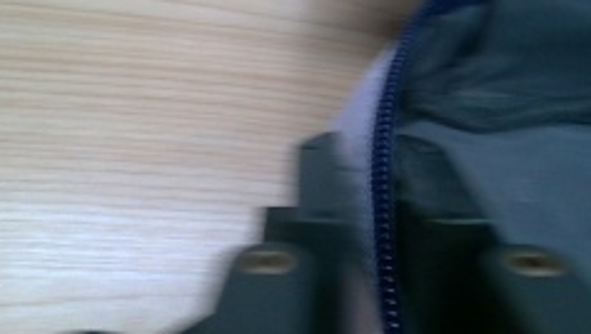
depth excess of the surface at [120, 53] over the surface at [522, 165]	0.9 in.
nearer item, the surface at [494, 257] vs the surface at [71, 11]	The surface at [494, 257].
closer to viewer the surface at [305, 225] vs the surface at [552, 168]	The surface at [305, 225].
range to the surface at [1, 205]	5.0 in.
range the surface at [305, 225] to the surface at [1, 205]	3.3 in.
